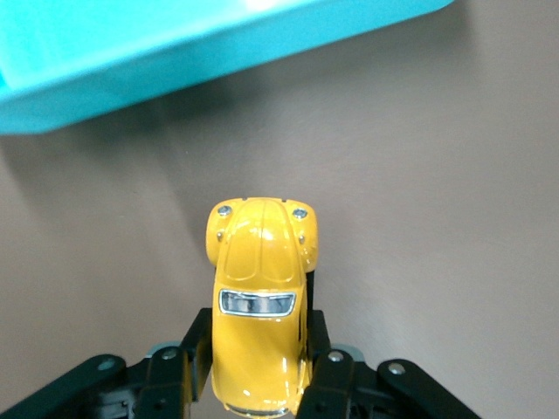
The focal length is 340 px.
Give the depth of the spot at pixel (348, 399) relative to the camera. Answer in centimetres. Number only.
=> 9.0
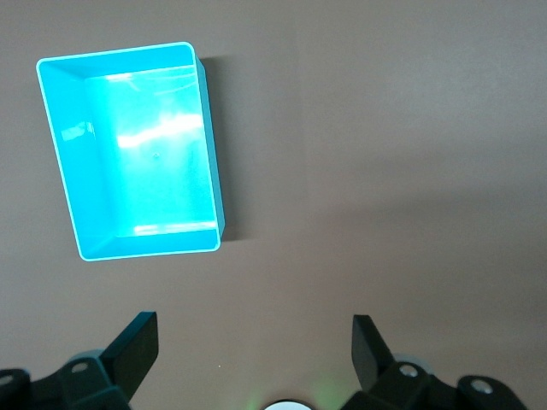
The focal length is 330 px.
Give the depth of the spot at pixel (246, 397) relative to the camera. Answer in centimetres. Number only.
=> 71.5
